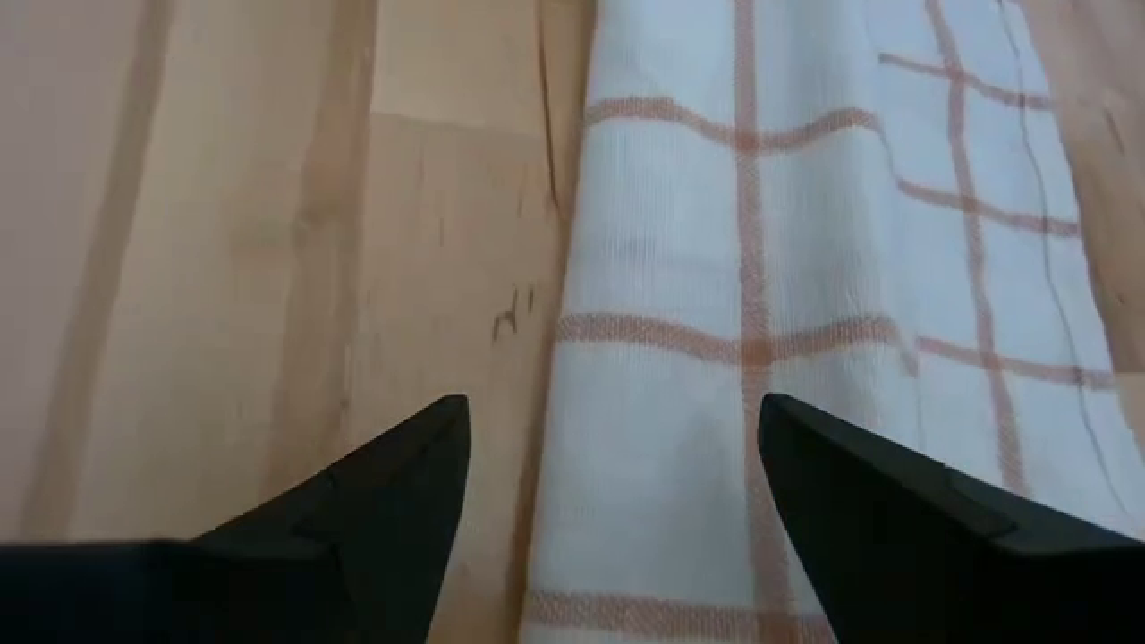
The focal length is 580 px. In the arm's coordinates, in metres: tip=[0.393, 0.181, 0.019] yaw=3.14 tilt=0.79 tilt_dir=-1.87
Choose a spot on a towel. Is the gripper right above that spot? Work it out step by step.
Towel: at (829, 253)
Where the gripper would land: (594, 439)
Offset right in the picture ≈ 0.062 m
Offset up in the picture ≈ 0.051 m
Picture right, in the arm's axes = (cos(yaw), sin(yaw)) = (cos(3.14), sin(3.14)) = (-1.000, 0.002)
Picture up, in the arm's axes = (-sin(yaw), cos(yaw)) = (-0.002, -1.000)
Move = offset right × picture right + offset up × picture up = 0.062 × (-1.000, 0.002) + 0.051 × (-0.002, -1.000) = (-0.062, -0.051) m
New position = tip + move = (0.393, 0.181) + (-0.062, -0.051) = (0.331, 0.130) m
Length of the move = √((-0.062)² + (-0.051)²) = 0.080 m
Lined up (within 0.02 m)? 0.080 ≥ 0.02, so no
